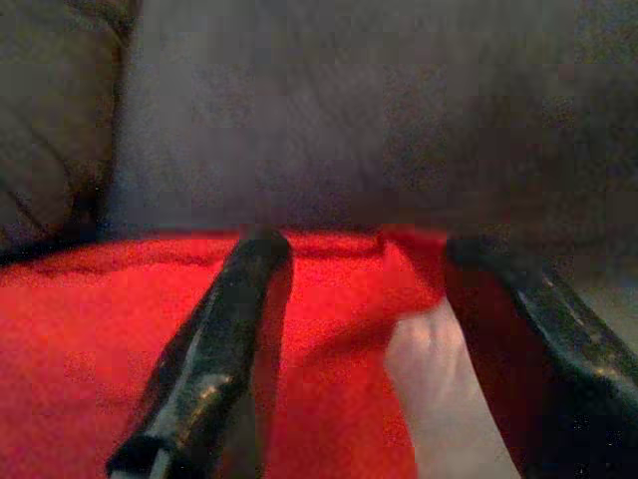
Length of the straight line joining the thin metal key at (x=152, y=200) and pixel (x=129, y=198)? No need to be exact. There isn't a thin metal key in this view.
